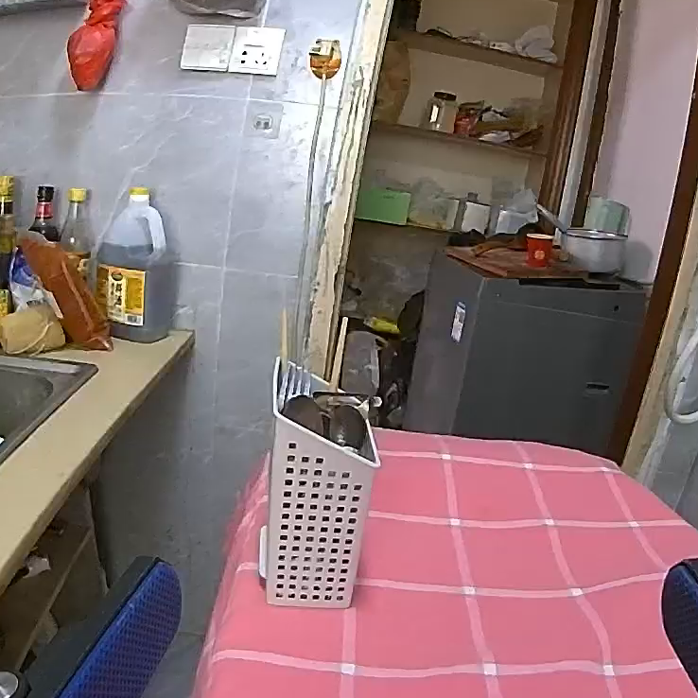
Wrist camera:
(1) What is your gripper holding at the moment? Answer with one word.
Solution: Nothing
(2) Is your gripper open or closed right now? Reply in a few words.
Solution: It is open.
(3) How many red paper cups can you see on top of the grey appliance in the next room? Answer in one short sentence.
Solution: There is one red cup on top of it.
(4) From the camera's point of view, is the white perforated utensil holder near (319,514) or the open doorway near (525,190) farther away?
Solution: The open doorway
